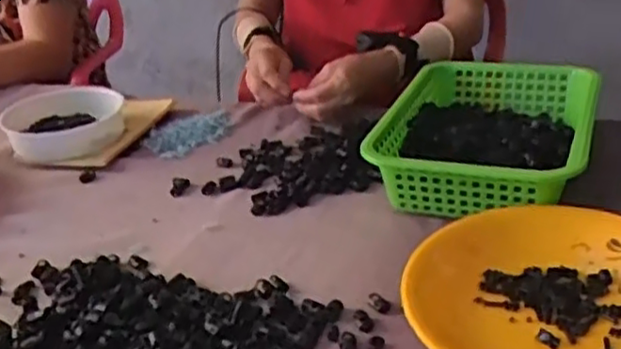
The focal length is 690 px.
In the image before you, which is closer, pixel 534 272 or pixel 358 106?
pixel 534 272

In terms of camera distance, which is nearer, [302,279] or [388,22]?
[302,279]

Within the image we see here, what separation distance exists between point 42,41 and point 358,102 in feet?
2.065

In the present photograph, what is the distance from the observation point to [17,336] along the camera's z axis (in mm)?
585

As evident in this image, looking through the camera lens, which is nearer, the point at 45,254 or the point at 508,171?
the point at 508,171

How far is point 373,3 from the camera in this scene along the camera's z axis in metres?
1.078

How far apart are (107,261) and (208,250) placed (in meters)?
0.101

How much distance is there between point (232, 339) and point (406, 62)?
0.556 meters

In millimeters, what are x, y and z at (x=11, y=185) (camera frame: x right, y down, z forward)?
(-379, 15, 889)

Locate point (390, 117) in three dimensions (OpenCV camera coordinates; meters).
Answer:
(0.087, -0.062, 0.738)

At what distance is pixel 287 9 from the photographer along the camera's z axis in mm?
1178

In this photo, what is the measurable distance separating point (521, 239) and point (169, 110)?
58.4 centimetres

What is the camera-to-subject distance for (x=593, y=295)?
1.853ft

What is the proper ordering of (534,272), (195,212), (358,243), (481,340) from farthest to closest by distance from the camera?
(195,212)
(358,243)
(534,272)
(481,340)

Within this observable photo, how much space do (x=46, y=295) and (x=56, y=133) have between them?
1.141 feet

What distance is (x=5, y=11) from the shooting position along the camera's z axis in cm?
130.6

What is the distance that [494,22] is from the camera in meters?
1.472

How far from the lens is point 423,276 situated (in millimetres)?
544

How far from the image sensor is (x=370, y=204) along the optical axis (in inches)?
28.96

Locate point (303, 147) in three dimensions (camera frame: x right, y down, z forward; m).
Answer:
(-0.009, -0.035, 0.891)

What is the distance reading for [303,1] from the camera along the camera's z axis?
1.156 metres

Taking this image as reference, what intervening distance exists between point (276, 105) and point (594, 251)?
0.493 metres

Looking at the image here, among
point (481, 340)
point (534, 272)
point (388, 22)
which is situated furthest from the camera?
point (388, 22)
